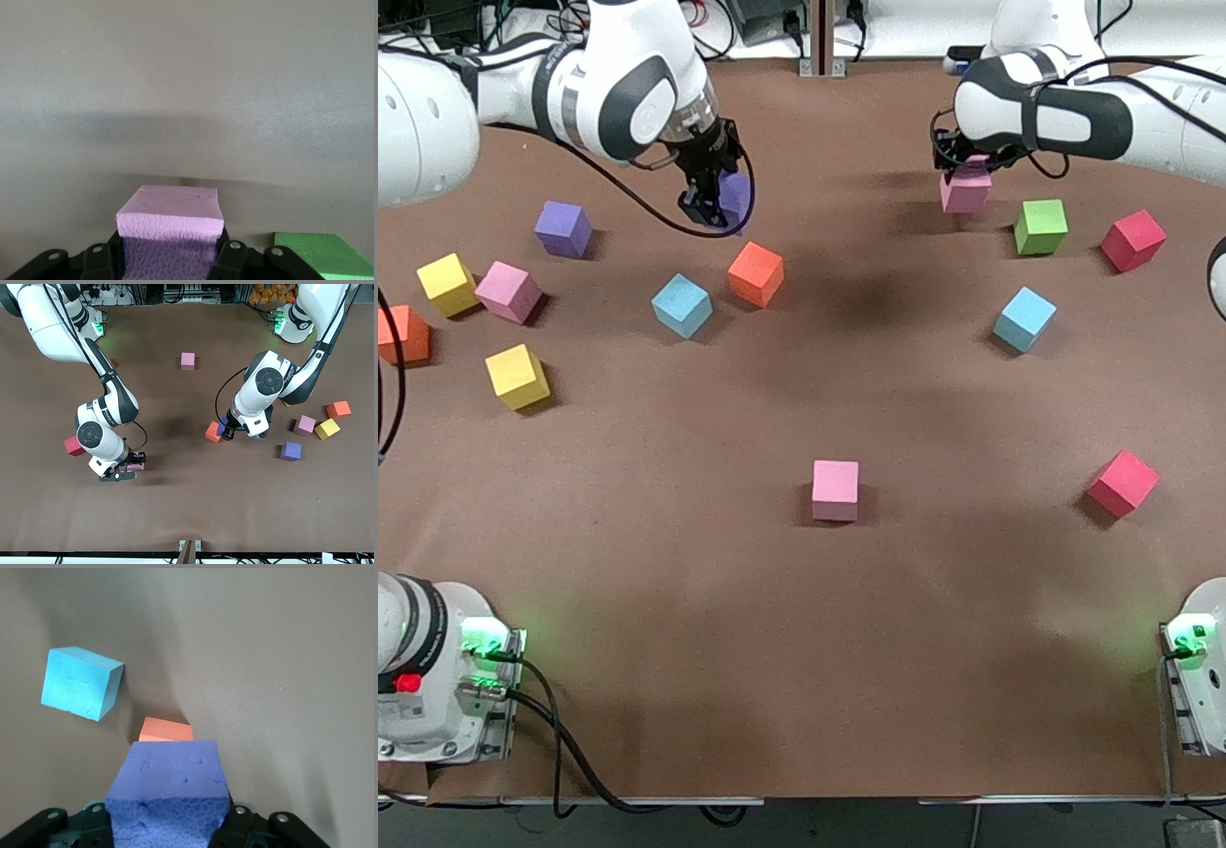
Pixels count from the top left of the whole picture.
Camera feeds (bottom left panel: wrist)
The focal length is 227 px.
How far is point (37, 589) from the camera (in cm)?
25.2
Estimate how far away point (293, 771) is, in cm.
34.1
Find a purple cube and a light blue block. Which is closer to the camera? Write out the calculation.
Purple cube: at (168, 796), depth ≈ 11.0 cm
Light blue block: at (78, 683), depth ≈ 22.8 cm
Compare the depths: 11.0 < 22.8
Closer: purple cube
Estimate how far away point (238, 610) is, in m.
0.27
